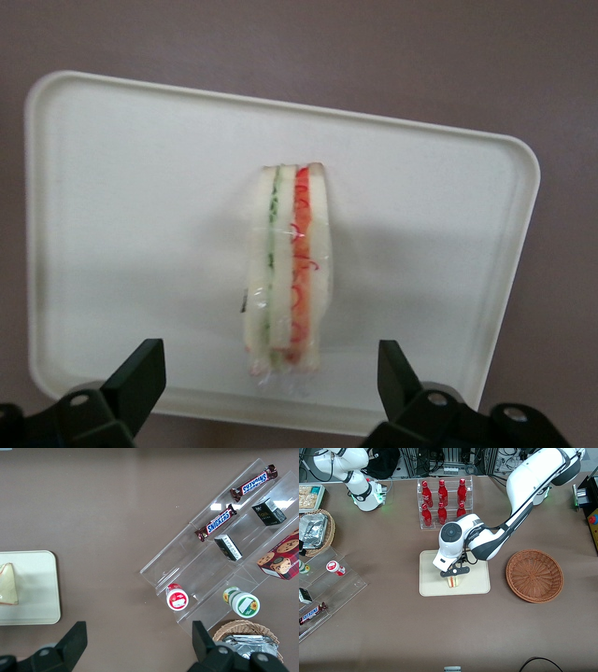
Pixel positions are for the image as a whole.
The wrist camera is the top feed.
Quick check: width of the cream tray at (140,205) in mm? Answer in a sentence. To fit around the cream tray at (140,205), the fingers should spread 272 mm.
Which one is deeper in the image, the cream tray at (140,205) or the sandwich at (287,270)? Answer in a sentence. Comparing the cream tray at (140,205) and the sandwich at (287,270), the more distant object is the cream tray.
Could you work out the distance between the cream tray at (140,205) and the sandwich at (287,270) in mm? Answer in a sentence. The real-world distance between the cream tray at (140,205) and the sandwich at (287,270) is approximately 139 mm.
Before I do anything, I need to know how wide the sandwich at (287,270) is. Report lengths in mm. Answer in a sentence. The estimated width of the sandwich at (287,270) is 53 mm.
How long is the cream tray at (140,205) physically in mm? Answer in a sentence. In the real world, the longest dimension of the cream tray at (140,205) is about 389 mm.
